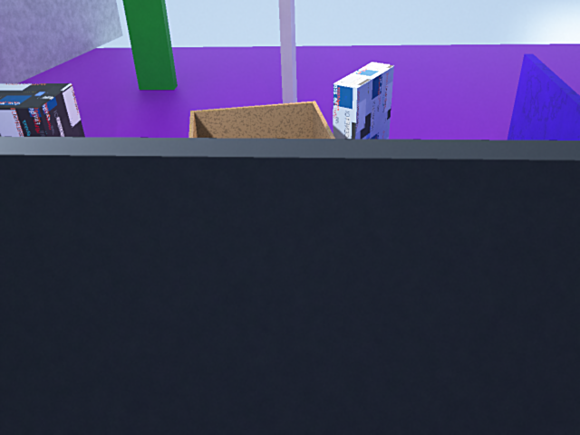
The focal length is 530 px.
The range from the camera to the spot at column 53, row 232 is 0.26 m.
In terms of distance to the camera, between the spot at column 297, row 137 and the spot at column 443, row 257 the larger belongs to the spot at column 297, row 137.
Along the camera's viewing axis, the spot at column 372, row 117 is 1.23 m out.
